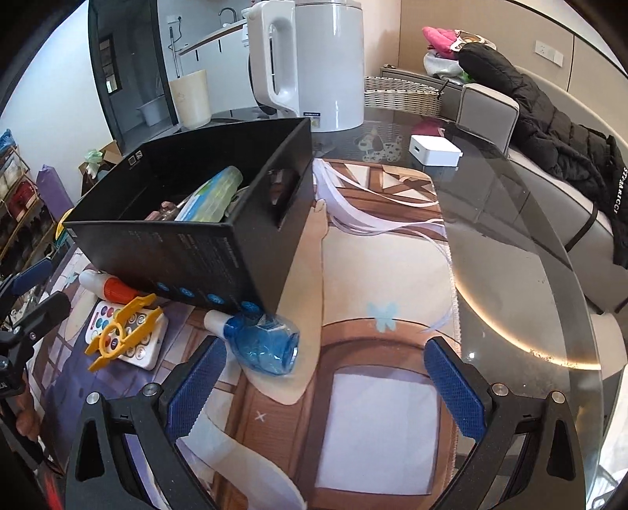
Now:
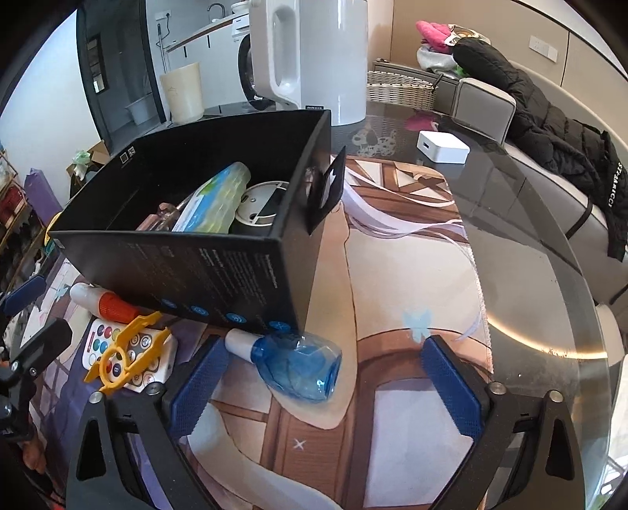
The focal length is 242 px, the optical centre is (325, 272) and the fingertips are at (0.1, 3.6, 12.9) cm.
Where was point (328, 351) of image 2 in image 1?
[286, 329]
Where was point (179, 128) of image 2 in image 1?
[181, 135]
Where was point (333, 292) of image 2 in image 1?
[304, 282]
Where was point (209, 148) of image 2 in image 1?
[208, 153]
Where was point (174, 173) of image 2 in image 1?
[176, 176]
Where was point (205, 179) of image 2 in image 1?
[203, 181]
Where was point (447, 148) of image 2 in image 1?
[436, 151]
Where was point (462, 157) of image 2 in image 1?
[454, 160]
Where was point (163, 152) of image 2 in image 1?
[166, 157]
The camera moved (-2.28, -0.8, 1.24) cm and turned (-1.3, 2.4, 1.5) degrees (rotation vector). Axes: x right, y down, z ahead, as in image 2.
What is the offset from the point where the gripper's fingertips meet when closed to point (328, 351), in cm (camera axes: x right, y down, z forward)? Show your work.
Same point in image 1: (286, 329)
Lens distortion: small
Without the rotation = (286, 329) rotated by (1.3, -2.4, -1.5) degrees = (277, 325)
Disparity in x = 277 - 328 = -51 px
Pixels from centre = 277 - 325 = -48 px
Depth = (focal length * move right - pixels from centre * move ahead) / disparity = (242 * (-2.28) - (-48) * 1.24) / (-51) = (-551.76 - (-59.52)) / (-51) = -492.24 / (-51) = 9.7 cm
Right of the camera: about 0.1 cm
Down from the camera: about 3.3 cm
From the fingertips = (right, down, depth) - fingertips = (0.1, 3.3, 9.7) - (0.1, 3.6, 12.9) = (0.0, -0.3, -3.2) cm
Between the fingers? maybe
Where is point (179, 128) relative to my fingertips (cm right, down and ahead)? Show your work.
Same point in image 1: (181, 135)
Lens distortion: too large to triangulate
Depth: about 13.5 cm
Right of the camera: about -11.2 cm
Down from the camera: about -11.0 cm
From the fingertips = (right, down, depth) - fingertips = (-11.2, -11.0, 13.5) - (0.1, 3.6, 12.9) = (-11.3, -14.6, 0.6) cm
Between the fingers? no
